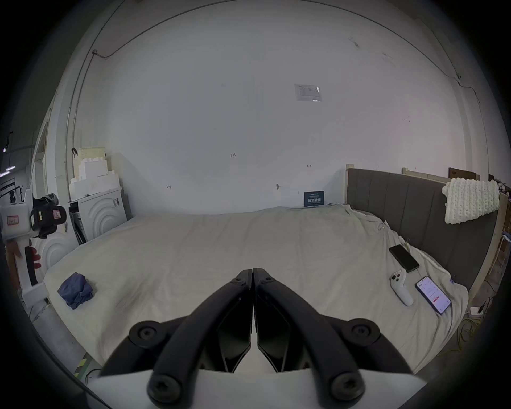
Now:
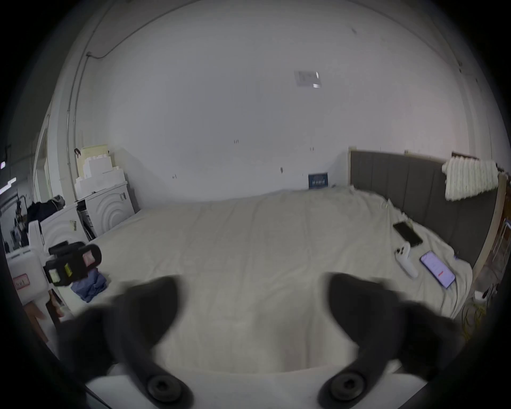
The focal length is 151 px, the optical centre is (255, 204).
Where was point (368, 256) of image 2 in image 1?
[362, 283]
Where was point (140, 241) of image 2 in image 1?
[129, 252]
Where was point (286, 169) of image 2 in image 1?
[282, 185]
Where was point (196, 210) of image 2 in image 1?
[188, 223]
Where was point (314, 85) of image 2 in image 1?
[314, 100]
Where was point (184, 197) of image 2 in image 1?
[177, 207]
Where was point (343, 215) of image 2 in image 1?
[338, 236]
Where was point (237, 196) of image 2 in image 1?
[231, 210]
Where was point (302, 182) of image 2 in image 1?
[297, 199]
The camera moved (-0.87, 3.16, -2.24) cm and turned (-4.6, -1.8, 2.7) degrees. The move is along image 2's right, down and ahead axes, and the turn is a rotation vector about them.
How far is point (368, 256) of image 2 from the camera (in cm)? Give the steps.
In image 1: (362, 283)
Lens distortion: too large to triangulate
Depth ≈ 38.0 cm
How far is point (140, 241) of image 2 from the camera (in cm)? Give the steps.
In image 1: (129, 252)
Lens distortion: too large to triangulate
Depth ≈ 65.9 cm
